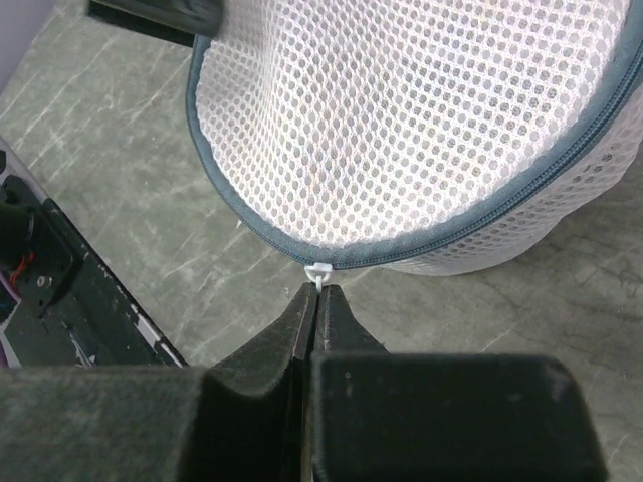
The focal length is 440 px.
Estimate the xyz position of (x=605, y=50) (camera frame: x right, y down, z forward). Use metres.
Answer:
(0.075, -0.050, 0.111)

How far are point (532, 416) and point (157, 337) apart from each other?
35.1cm

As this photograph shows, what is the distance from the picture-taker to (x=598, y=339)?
0.656 ft

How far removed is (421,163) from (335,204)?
0.030 m

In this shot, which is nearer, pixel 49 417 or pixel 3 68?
pixel 49 417

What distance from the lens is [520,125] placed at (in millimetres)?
119

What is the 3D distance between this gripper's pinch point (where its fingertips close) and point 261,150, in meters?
0.056

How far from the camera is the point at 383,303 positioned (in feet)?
0.848

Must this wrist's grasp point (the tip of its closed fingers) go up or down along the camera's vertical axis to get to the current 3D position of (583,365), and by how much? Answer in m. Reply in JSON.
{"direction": "down", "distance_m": 0.041}

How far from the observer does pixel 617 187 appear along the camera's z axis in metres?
0.211

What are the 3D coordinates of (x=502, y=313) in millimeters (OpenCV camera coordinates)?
(95, 38, 224)

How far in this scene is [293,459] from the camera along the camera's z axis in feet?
0.202

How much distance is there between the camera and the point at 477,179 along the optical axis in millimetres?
121

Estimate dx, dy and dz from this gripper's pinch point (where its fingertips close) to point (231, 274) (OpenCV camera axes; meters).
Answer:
(-0.066, 0.007, 0.174)

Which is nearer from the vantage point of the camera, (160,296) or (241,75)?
(241,75)

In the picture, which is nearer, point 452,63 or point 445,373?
point 445,373

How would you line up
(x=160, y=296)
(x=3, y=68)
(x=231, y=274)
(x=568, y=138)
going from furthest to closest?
(x=3, y=68) > (x=160, y=296) > (x=231, y=274) > (x=568, y=138)

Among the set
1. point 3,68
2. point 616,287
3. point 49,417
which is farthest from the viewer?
point 3,68

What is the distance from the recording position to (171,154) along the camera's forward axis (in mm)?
394

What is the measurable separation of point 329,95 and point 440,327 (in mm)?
147

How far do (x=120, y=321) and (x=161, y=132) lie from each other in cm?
17.5

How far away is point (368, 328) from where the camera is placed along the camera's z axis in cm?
26.0

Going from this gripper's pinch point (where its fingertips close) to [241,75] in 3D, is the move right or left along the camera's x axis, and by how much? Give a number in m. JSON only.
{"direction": "left", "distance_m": 0.031}

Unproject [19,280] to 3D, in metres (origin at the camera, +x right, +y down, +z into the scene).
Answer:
(-0.303, 0.040, 0.447)

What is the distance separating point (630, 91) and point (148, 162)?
0.385 meters

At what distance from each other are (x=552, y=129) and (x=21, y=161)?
1.971 ft

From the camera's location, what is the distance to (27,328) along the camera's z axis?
429 millimetres
